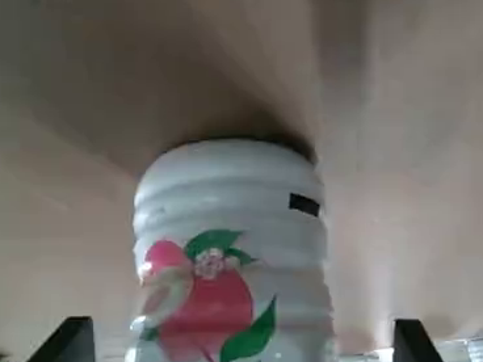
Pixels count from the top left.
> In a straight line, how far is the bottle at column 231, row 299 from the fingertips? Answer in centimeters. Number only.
2.6
